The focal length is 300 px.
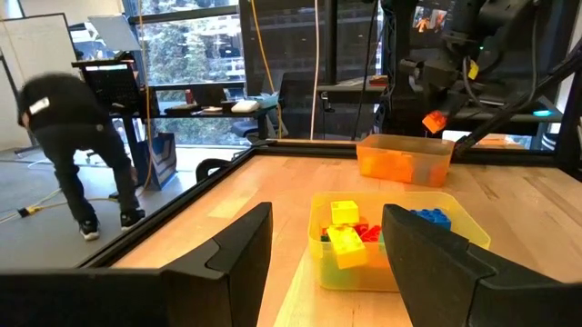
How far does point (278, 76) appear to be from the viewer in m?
3.095

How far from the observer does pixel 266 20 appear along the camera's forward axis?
294.4cm

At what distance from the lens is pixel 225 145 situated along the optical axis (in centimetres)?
348.0

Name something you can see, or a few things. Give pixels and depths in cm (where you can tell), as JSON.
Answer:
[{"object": "held block", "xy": [435, 122], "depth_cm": 53.5}, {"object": "person", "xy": [67, 136]}]

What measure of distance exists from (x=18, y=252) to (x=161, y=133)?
1.513 m

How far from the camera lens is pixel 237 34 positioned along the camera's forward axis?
10.266ft

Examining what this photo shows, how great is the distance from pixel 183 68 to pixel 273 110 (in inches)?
58.23

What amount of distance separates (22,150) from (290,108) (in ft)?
11.939

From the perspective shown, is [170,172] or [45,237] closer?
[45,237]

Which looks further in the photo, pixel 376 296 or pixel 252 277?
pixel 376 296

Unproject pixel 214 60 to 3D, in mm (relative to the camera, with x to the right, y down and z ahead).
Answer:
(-884, -1182, 3267)

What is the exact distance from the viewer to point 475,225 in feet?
1.044

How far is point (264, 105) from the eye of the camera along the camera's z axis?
230.9 centimetres

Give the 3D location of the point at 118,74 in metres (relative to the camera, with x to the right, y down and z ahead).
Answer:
(-1.332, -0.698, 2.222)

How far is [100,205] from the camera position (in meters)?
2.581

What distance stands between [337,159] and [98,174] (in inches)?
135.90

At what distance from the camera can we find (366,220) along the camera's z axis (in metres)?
0.404

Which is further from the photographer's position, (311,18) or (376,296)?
(311,18)
